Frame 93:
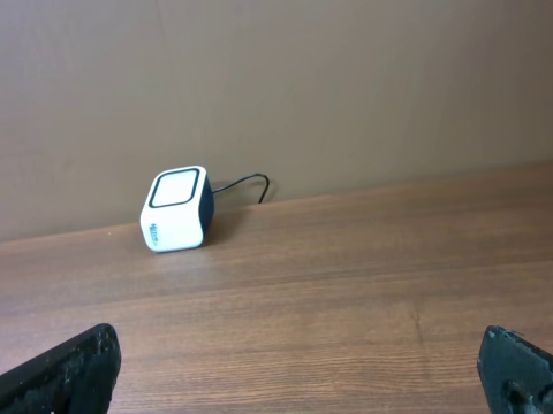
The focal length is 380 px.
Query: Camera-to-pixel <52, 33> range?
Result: 58.4 cm
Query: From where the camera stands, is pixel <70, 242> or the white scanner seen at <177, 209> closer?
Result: the white scanner seen at <177, 209>
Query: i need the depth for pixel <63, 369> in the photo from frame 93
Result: 7.6 cm
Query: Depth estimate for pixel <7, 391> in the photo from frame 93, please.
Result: 6.4 cm
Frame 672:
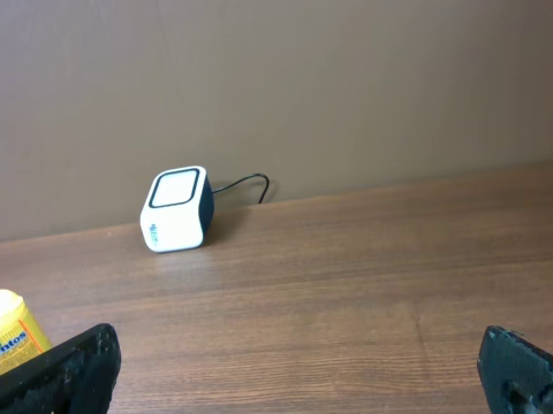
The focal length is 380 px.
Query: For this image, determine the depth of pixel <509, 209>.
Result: 46.3 cm
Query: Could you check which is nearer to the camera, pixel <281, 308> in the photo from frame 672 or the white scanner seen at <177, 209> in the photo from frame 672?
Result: pixel <281, 308> in the photo from frame 672
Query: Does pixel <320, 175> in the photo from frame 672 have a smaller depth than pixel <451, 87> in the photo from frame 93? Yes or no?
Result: no
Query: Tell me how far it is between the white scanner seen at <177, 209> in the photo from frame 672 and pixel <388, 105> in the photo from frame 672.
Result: 35.2 cm
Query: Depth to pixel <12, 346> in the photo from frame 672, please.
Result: 33.8 cm
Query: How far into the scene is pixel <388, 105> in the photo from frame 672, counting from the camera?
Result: 56.5 cm
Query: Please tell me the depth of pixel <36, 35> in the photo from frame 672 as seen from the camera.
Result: 58.6 cm
